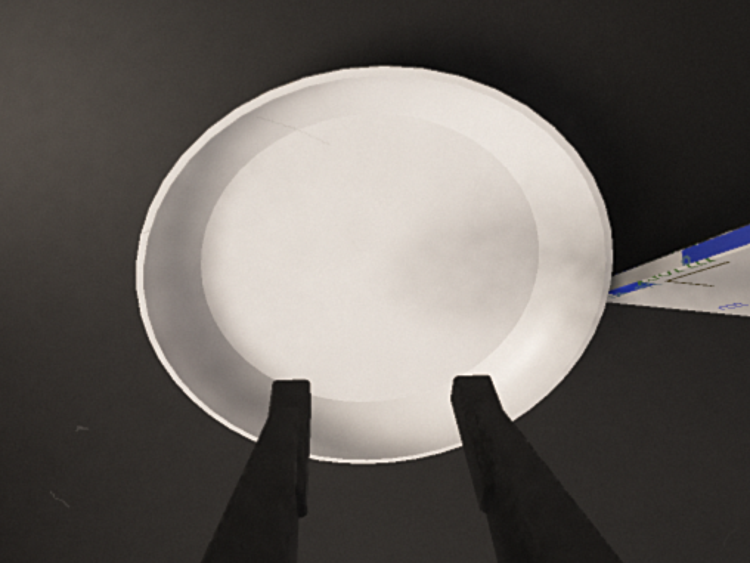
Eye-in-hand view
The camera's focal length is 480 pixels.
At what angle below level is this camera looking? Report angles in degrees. about 56°
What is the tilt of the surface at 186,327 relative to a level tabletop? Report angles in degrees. about 43°
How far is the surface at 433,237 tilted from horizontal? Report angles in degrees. about 0°
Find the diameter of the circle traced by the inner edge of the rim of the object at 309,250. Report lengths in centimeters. about 13 cm
